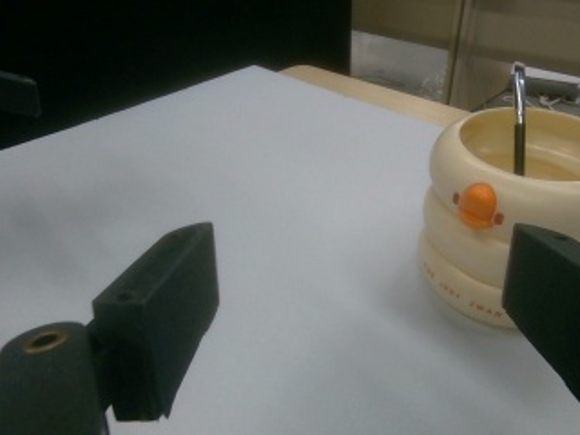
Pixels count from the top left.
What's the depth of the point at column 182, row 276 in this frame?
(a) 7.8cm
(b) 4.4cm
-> a
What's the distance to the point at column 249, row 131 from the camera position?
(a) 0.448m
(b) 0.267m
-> a
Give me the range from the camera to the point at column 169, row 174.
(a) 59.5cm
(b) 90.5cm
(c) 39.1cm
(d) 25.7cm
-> c
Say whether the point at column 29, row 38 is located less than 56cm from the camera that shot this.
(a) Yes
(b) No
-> b
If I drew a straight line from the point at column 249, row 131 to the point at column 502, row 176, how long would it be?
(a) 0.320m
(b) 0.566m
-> a
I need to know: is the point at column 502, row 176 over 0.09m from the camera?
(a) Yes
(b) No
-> a
